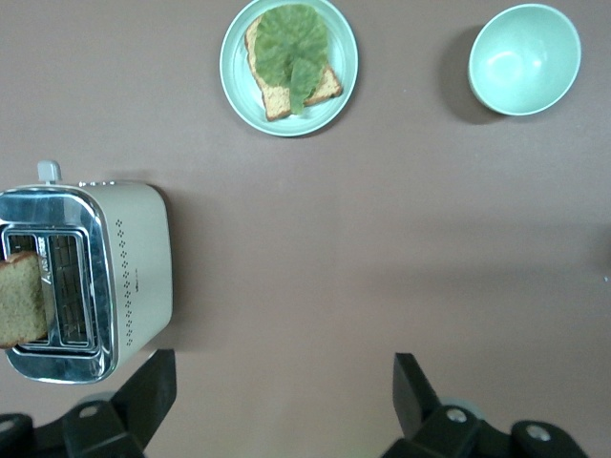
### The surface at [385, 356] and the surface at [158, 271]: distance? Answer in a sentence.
The 3D distance between the surface at [385, 356] and the surface at [158, 271] comes to 38.3 cm.

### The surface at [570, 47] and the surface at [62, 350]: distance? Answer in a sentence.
The 3D distance between the surface at [570, 47] and the surface at [62, 350] comes to 76.4 cm.

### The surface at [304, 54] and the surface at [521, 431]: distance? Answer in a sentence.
The 3D distance between the surface at [304, 54] and the surface at [521, 431] comes to 52.1 cm.

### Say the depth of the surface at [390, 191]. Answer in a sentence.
From the lens, the surface at [390, 191] is about 56.4 cm away.

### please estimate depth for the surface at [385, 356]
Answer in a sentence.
Relative to the camera, the surface at [385, 356] sits at a depth of 60.6 cm.

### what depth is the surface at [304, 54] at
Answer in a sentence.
In camera coordinates, the surface at [304, 54] has a depth of 51.6 cm.

